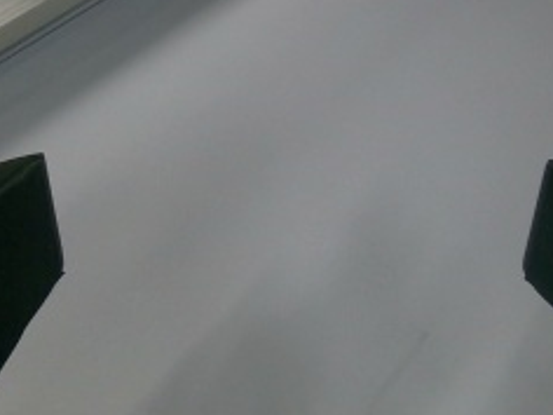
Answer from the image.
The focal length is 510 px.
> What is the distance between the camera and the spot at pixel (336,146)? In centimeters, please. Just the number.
18.4
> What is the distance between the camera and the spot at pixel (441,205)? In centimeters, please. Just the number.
17.1
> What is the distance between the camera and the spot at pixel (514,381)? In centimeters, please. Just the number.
14.1
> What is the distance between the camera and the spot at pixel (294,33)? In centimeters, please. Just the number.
21.7
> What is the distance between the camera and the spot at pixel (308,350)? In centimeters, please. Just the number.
14.5
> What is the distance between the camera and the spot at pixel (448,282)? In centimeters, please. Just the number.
15.7
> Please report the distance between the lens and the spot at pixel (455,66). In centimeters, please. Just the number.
20.6
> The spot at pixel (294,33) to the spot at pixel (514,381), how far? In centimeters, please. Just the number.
15.4
